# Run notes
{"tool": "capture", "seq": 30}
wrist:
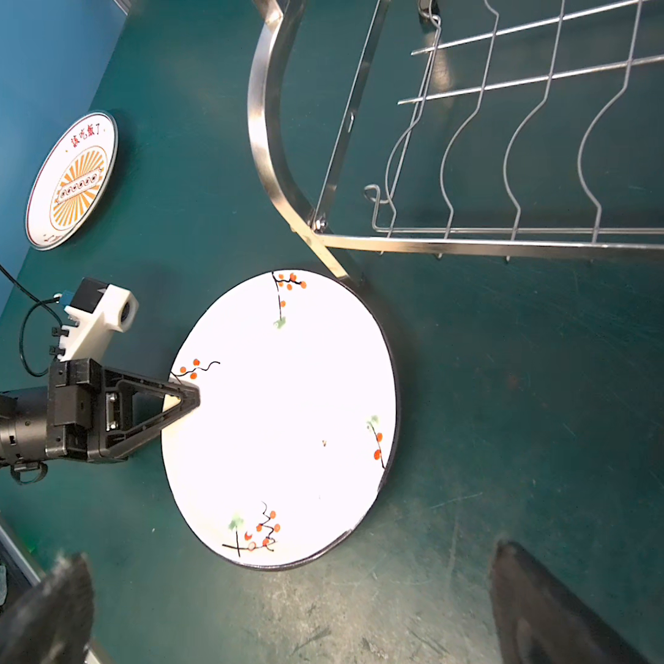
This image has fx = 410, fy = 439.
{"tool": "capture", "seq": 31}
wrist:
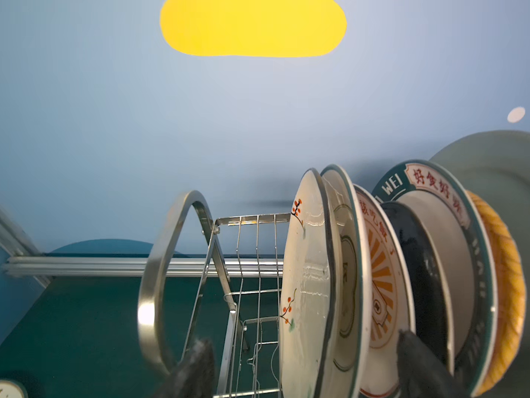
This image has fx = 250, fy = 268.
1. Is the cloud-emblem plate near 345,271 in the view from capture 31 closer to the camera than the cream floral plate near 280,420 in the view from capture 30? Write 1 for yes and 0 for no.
1
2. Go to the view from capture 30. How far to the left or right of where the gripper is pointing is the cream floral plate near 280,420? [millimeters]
right 4
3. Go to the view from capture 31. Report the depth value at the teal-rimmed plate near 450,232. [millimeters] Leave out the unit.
190
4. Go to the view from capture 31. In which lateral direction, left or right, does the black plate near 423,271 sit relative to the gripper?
right
